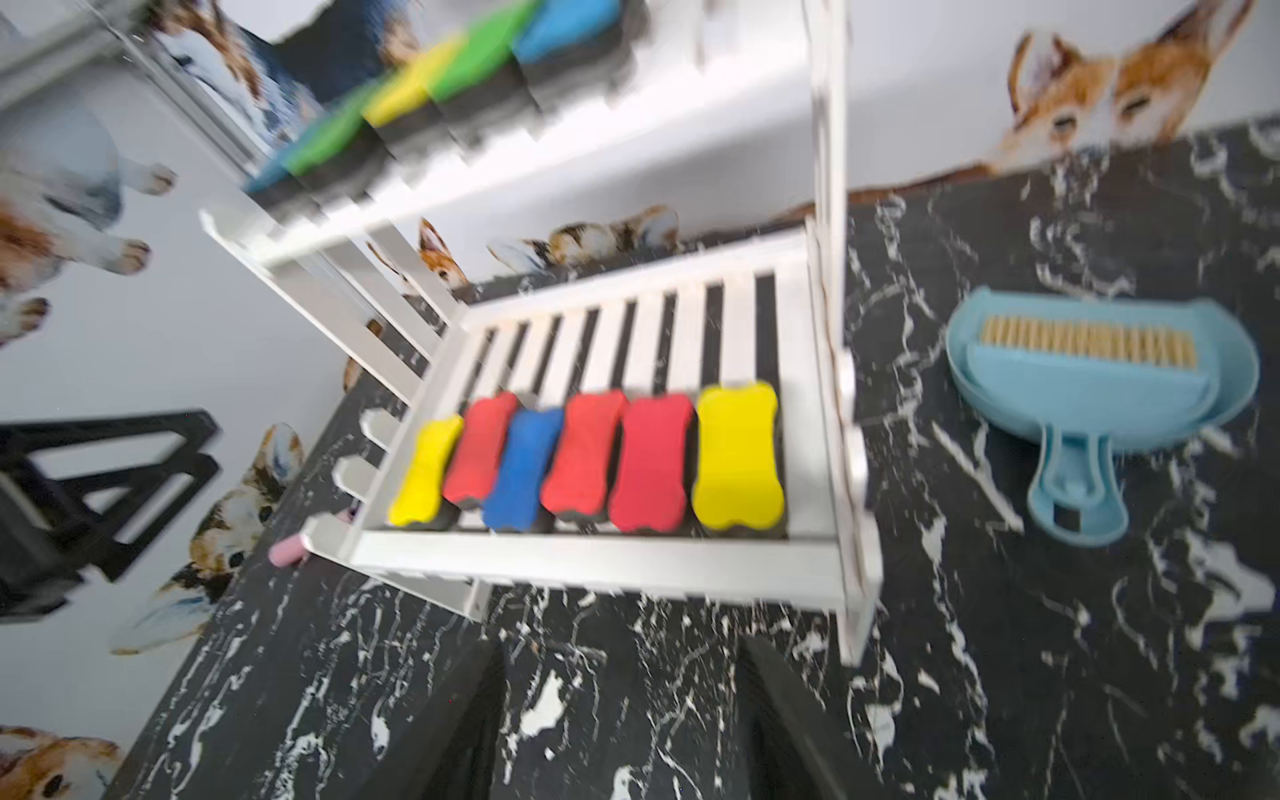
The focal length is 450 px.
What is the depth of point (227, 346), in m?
0.61
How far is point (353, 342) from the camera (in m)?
0.30
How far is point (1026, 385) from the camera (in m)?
0.30
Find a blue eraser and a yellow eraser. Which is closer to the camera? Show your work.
Blue eraser: at (513, 504), depth ≈ 23.9 cm
Yellow eraser: at (735, 487), depth ≈ 19.8 cm
Compare the depths: 19.8 < 23.9
Closer: yellow eraser
